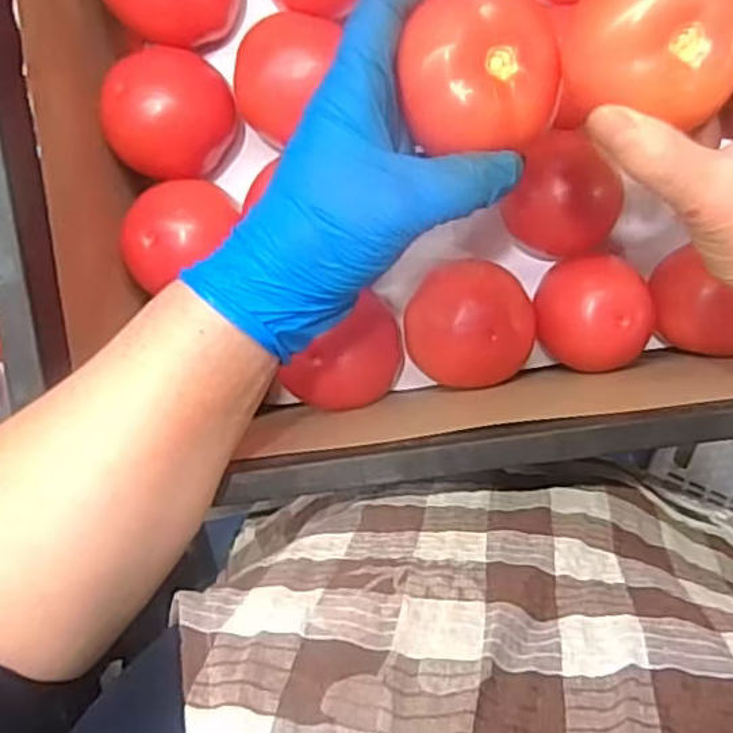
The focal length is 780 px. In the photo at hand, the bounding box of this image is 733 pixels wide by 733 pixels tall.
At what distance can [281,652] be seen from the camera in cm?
25.2

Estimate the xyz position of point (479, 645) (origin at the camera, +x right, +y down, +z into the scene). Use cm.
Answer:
(3.8, 9.1, 25.6)

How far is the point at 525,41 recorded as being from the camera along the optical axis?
0.986 feet

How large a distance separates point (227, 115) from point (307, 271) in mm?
199

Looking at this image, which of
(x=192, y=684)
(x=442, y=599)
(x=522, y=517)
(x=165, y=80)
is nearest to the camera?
(x=192, y=684)

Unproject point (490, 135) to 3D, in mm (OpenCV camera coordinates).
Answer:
(50, -91, 301)

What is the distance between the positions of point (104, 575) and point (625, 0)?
28.4 cm

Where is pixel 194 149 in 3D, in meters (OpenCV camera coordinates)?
(-0.096, -0.125, 0.457)

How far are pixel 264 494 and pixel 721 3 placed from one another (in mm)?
271

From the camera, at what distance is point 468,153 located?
0.999 ft

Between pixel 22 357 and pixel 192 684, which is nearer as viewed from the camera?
pixel 192 684

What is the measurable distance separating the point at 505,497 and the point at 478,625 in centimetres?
12.3

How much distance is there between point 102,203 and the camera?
0.437m

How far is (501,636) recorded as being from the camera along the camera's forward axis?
263 mm

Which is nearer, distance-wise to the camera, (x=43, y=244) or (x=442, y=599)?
(x=442, y=599)

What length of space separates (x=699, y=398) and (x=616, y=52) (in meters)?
0.177

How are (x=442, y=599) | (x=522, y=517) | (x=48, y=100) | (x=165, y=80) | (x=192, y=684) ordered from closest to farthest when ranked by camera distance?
(x=192, y=684) < (x=442, y=599) < (x=522, y=517) < (x=48, y=100) < (x=165, y=80)

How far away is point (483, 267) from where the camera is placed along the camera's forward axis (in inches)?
17.26

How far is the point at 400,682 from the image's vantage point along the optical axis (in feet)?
0.794

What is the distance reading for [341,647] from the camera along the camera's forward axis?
0.254 m

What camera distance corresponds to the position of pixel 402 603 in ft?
0.906

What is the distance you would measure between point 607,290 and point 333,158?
20.3cm
